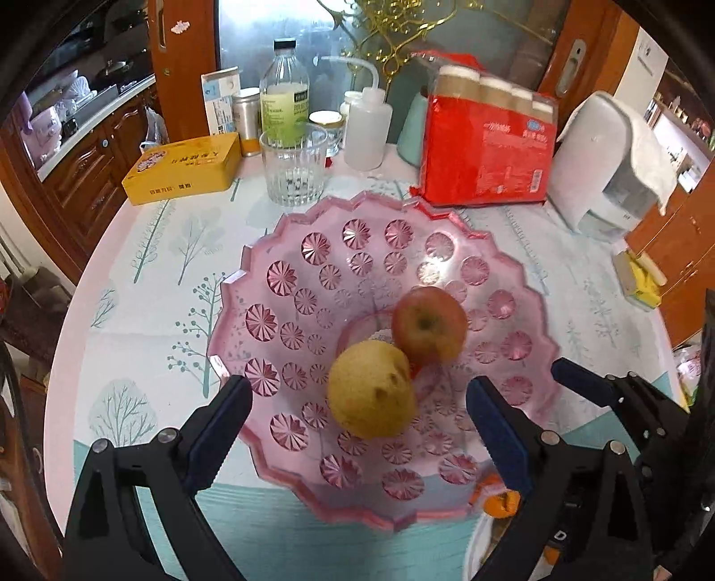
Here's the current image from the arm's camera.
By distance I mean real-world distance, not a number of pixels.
How much distance lies between the point at x=285, y=225 and the point at x=332, y=532, point to point?
~10.2 in
Tell me by how much the point at x=285, y=225 is farther from the camera than the point at x=409, y=494.
~3.1 in
Length of the straight line joining the point at x=409, y=494 and the point at x=267, y=309?
~6.7 in
How much larger is the depth of the point at x=199, y=166 than that of the point at x=272, y=452?
~6.1 in
How far is the point at x=185, y=114 from me, looking through this camera?
~13.8 in
Straight-line distance, the point at x=185, y=114 to the point at x=272, y=452?
~22.1 in
